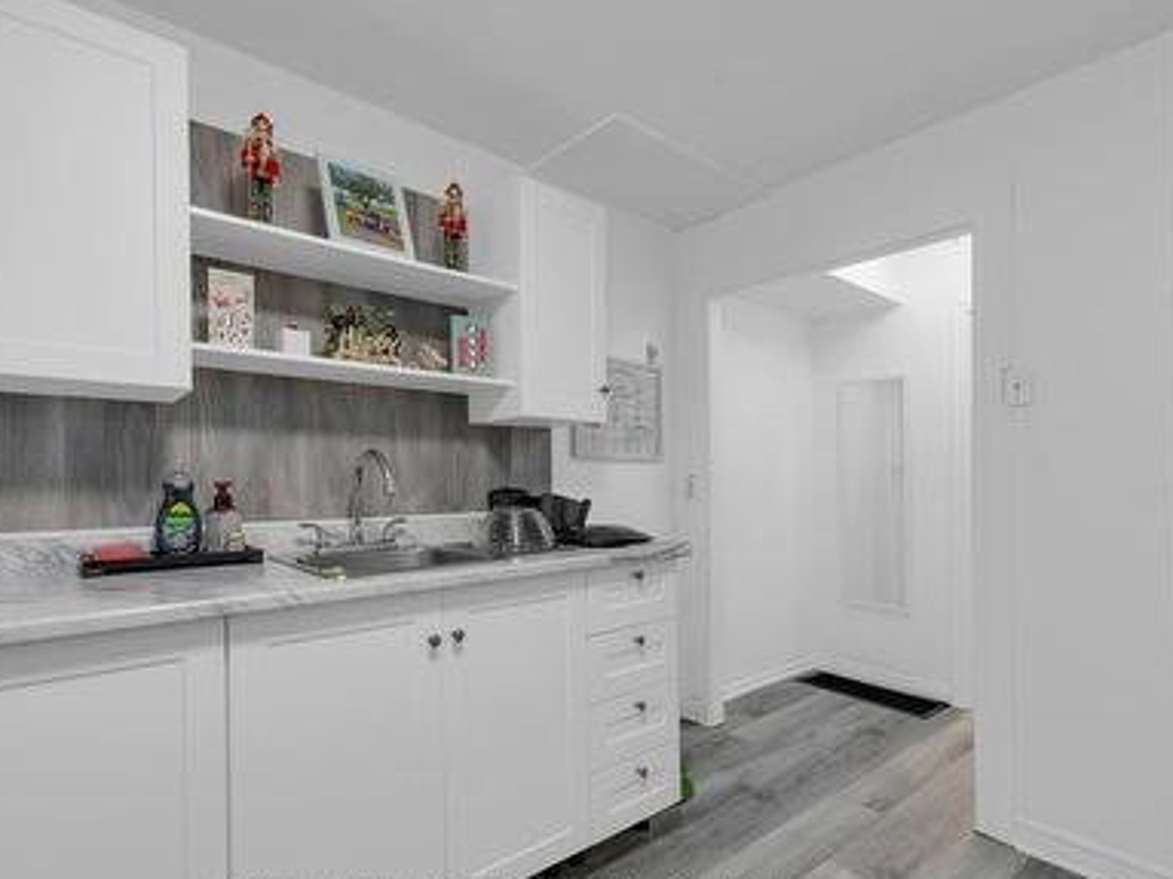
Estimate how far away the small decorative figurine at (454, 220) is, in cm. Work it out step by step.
Edge pixels: (450, 182), (457, 270)
Physical size ≈ 31.6 cm
Size in the image = sqrt((457 - 450)^2 + (270 - 182)^2) = 88 px
Focal length ≈ 620 px
Depth = focal length * physical size / size in the image = 620 * 31.6 / 88 = 222.6 cm
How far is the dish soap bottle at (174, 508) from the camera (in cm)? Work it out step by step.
Edge pixels: (183, 471), (175, 555)
Physical size ≈ 22.5 cm
Size in the image = sqrt((183 - 175)^2 + (555 - 471)^2) = 84 px
Depth = focal length * physical size / size in the image = 620 * 22.5 / 84 = 166.1 cm
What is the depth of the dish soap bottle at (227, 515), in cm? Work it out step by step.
Edge pixels: (223, 479), (225, 551)
Physical size ≈ 19.8 cm
Size in the image = sqrt((225 - 223)^2 + (551 - 479)^2) = 72 px
Depth = focal length * physical size / size in the image = 620 * 19.8 / 72 = 170.5 cm
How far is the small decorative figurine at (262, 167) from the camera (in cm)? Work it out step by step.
Edge pixels: (256, 113), (269, 222)
Physical size ≈ 31.5 cm
Size in the image = sqrt((269 - 256)^2 + (222 - 113)^2) = 110 px
Depth = focal length * physical size / size in the image = 620 * 31.5 / 110 = 177.5 cm
